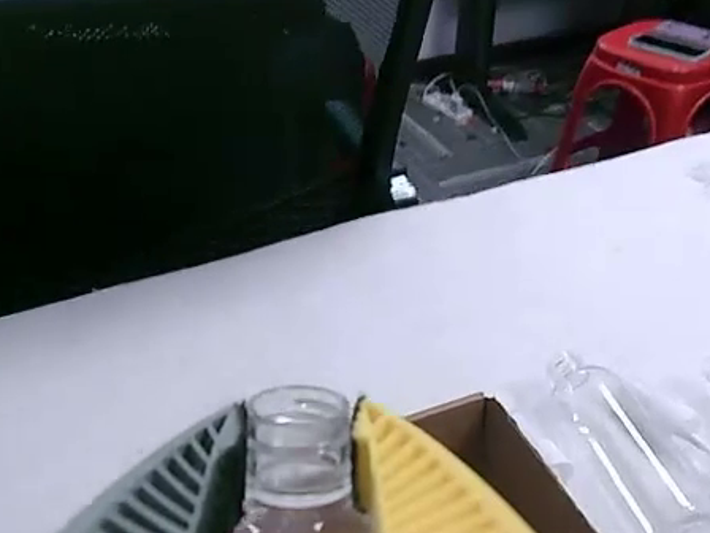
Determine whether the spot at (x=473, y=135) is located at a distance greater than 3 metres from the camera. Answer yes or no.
no
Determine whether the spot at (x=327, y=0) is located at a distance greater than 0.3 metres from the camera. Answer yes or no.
yes
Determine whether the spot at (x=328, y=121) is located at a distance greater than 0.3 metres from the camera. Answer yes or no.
yes
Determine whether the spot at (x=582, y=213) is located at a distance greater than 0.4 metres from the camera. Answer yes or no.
yes
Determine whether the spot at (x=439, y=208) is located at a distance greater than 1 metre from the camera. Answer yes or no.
no
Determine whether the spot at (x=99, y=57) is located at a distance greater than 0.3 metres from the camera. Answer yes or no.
yes
